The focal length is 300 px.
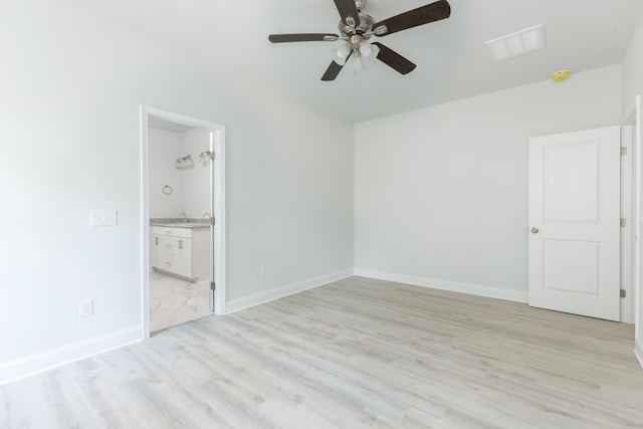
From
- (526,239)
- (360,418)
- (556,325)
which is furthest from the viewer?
(526,239)

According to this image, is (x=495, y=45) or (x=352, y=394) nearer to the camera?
(x=352, y=394)

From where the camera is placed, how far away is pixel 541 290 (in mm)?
3604

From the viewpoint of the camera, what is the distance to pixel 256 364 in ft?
7.63

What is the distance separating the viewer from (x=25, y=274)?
2158mm

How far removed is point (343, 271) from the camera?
17.2 ft

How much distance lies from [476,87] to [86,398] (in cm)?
481

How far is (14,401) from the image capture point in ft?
6.12

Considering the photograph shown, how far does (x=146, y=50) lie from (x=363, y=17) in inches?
77.9

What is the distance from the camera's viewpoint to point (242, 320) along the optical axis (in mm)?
3244

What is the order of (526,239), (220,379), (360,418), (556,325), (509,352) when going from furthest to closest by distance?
(526,239), (556,325), (509,352), (220,379), (360,418)

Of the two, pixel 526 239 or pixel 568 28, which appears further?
pixel 526 239

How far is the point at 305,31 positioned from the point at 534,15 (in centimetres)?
185

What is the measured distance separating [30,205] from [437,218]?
14.8 feet

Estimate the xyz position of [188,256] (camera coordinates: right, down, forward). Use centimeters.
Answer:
(-212, 67, 483)

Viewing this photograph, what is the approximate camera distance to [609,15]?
2439mm

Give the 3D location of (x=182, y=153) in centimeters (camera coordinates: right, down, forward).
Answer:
(-280, -123, 612)

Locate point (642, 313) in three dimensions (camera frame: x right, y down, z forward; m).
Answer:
(2.48, 0.77, 2.35)

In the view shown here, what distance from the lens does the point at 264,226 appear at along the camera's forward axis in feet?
12.9

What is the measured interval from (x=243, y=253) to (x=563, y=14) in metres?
3.74

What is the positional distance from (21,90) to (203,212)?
148 inches

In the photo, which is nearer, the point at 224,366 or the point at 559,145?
the point at 224,366

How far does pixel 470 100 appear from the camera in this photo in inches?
166
